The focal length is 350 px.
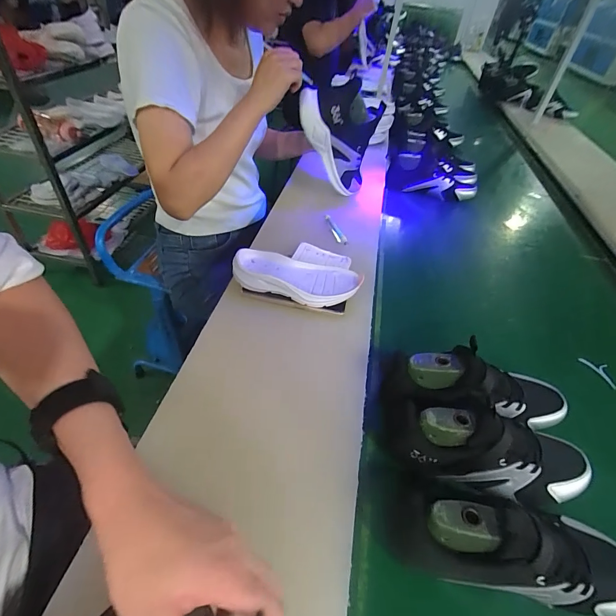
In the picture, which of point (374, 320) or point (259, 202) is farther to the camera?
point (259, 202)

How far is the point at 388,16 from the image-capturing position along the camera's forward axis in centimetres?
192.1

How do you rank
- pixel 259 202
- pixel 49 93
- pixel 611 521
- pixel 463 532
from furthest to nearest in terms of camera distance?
1. pixel 49 93
2. pixel 259 202
3. pixel 611 521
4. pixel 463 532

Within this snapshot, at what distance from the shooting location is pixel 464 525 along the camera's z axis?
307 mm

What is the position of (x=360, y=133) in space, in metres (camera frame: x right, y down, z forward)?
(0.103, -0.341, 0.678)

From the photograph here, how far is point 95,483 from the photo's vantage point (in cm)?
22.7

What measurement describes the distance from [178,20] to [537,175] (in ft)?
3.855

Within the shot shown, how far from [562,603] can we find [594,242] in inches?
33.54

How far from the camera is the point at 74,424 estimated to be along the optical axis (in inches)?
9.68

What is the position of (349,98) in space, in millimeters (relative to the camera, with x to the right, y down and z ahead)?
(74, -377, 624)

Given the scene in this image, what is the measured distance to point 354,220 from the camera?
2.321 feet

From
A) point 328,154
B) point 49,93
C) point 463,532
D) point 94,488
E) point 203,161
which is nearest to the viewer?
point 94,488

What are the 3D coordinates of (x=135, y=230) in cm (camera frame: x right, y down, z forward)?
(-95.1, -43.0, 191.8)

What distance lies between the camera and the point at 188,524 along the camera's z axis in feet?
0.747

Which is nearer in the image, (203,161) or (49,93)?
(203,161)

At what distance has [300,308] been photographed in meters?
0.536

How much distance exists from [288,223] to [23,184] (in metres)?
1.282

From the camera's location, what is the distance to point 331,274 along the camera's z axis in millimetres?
571

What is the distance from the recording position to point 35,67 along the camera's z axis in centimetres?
114.4

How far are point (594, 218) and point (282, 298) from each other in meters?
0.909

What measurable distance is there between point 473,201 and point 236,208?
25.18 inches

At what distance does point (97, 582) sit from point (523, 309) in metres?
0.945

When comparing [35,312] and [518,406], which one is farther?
[518,406]
